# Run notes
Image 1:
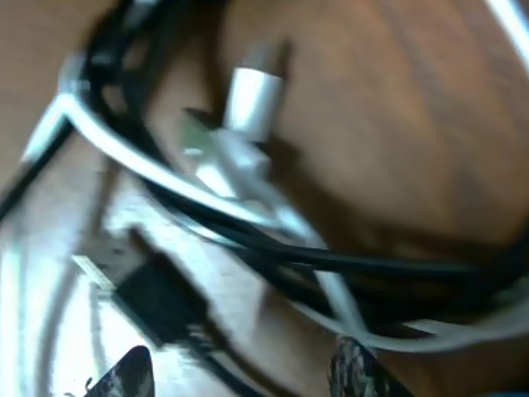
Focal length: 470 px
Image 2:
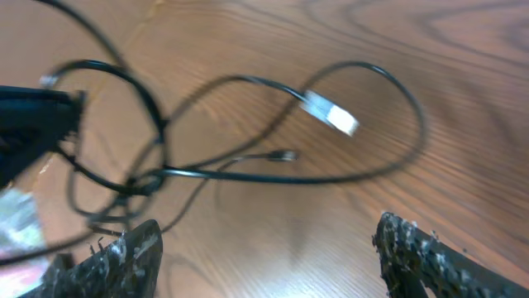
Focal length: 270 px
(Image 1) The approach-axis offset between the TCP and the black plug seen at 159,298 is 3 cm.
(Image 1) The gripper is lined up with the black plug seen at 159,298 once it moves 2 cm left and 0 cm up.
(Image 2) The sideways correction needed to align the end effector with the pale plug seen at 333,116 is 9 cm right.
